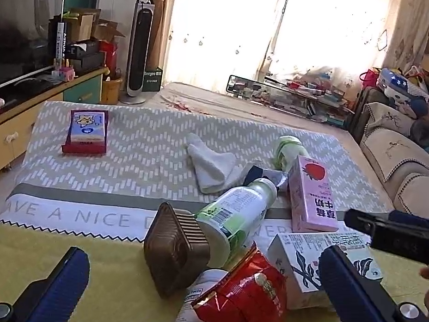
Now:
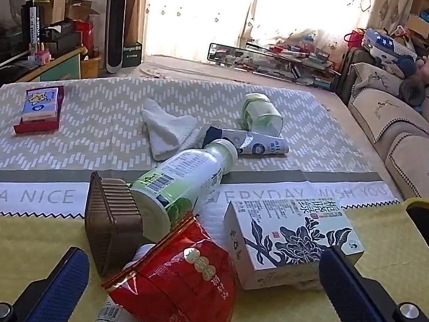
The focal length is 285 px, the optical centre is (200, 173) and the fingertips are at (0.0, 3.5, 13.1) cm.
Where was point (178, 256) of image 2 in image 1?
[250, 279]
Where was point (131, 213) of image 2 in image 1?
[200, 241]
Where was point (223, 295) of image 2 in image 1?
[279, 313]
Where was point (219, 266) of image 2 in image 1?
[279, 288]
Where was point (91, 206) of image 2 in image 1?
[155, 232]
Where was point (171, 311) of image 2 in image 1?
out of view
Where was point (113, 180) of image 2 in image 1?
[181, 211]
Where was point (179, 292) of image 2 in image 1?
[250, 309]
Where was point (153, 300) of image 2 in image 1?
[230, 316]
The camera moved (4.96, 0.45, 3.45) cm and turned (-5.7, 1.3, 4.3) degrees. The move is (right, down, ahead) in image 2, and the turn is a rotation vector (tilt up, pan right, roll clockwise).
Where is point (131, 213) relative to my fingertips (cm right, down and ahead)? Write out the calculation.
In image 1: (200, 241)
Lens distortion: small
Without the rotation = (200, 241) rotated by (5.7, -1.3, -4.3) degrees = (198, 212)
Shift in x = 198 - 131 = 67 px
Pixels from centre = 198 - 200 = -2 px
Depth = (focal length · move right - pixels from centre · move ahead) / shift = (285 · 4.96 - (-2) · 3.45) / 67 = (1413.6 - (-6.9)) / 67 = 1420.5 / 67 = 21.2 cm
Right of the camera ≈ -5.3 cm
Down from the camera ≈ 3.1 cm
From the fingertips = (right, down, depth) - fingertips = (-5.3, 3.1, 21.2) - (0.0, 3.5, 13.1) = (-5.3, -0.4, 8.1) cm
Is that point where the fingertips would close? no
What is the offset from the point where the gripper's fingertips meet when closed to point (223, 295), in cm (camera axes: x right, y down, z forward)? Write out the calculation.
In image 1: (279, 313)
Lens distortion: too large to triangulate
Depth ≈ 17.6 cm
Right of the camera ≈ 1.6 cm
Down from the camera ≈ 8.1 cm
From the fingertips = (right, down, depth) - fingertips = (1.6, 8.1, 17.6) - (0.0, 3.5, 13.1) = (1.6, 4.6, 4.5) cm
Is that point where the fingertips would close? no
